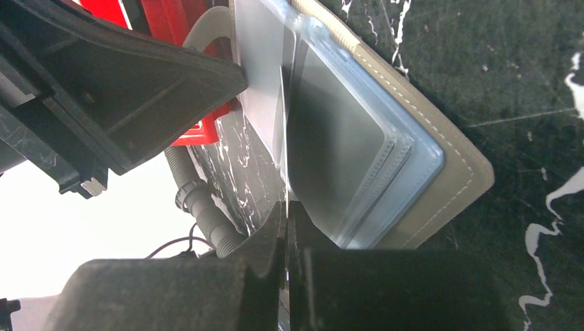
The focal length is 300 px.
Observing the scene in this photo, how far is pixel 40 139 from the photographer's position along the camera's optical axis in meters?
0.12

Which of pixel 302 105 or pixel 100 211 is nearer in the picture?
pixel 302 105

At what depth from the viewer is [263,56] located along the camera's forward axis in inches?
5.83

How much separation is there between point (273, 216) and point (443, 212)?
6.0cm

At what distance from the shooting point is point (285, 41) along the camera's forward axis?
124 millimetres

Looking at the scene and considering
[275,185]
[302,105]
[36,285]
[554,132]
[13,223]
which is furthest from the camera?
[36,285]

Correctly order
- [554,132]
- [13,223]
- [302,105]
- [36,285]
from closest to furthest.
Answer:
[554,132] < [302,105] < [13,223] < [36,285]

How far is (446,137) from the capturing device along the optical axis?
0.261 feet

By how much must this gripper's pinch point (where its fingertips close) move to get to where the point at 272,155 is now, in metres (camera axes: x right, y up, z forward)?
(-0.012, 0.028, 0.050)

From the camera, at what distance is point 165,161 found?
0.76 m

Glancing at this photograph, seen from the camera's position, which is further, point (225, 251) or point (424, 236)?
point (225, 251)

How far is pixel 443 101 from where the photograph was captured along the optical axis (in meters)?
0.08

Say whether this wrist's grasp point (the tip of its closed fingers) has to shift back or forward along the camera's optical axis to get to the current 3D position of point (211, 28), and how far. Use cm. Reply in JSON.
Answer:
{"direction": "forward", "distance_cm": 3.5}

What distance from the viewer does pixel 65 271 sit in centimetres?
71.9

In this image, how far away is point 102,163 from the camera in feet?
0.48

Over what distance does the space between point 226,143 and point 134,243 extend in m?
0.63

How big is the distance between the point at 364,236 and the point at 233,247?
0.31 metres

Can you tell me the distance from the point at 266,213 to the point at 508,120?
23.9cm

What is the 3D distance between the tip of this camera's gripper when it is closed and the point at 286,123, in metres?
0.04

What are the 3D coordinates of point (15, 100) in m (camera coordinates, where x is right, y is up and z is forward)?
(-0.107, 0.026, 0.114)

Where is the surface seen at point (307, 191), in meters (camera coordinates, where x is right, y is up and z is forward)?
(0.008, -0.012, 0.161)

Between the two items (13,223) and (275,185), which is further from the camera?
(13,223)

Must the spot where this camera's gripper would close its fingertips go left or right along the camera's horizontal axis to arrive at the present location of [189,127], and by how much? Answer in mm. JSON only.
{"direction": "left", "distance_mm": 57}

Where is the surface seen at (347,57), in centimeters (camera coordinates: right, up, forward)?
(1.9, 3.8, 10.1)

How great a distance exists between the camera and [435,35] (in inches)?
3.11

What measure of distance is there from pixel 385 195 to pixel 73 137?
5.48 inches

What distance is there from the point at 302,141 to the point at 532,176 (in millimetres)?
91
